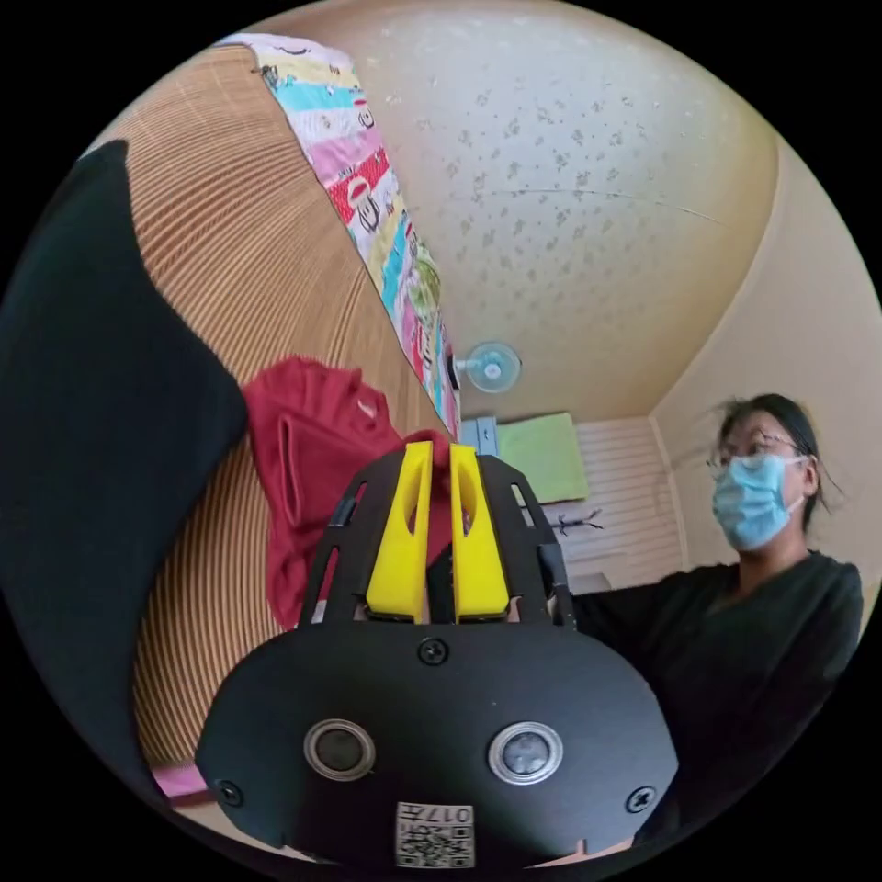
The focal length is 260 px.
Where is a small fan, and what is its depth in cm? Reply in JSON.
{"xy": [494, 368], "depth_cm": 171.9}
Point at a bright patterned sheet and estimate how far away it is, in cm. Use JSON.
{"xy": [412, 292], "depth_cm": 100.4}
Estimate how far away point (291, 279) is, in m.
0.299
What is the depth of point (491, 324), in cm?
173.3
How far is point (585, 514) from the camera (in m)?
2.819
